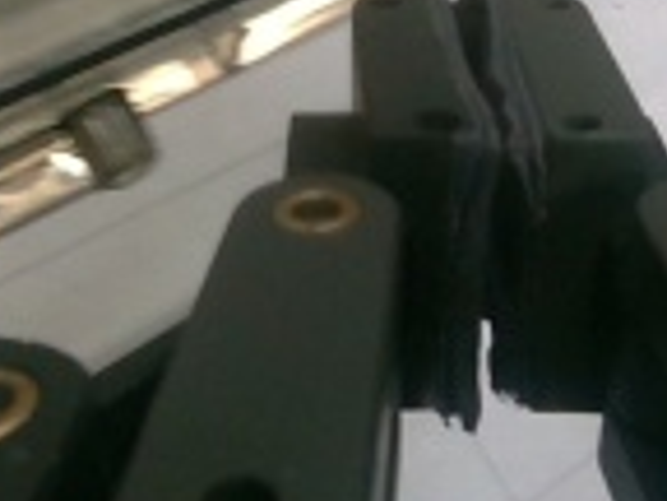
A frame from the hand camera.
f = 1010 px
farther from camera (the point at [266, 150] vs the point at [2, 169]) = The point at [266, 150].
spatial distance the point at [521, 122] to the point at [553, 20] = 0.7 in.
depth of the point at [104, 109] = 5.1 in.
estimated depth of the point at [521, 122] = 3.6 in.
the point at [30, 39] camera range = 8.7 in.
camera-to-point at [553, 20] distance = 4.0 in.
depth of the point at [419, 11] = 4.3 in.
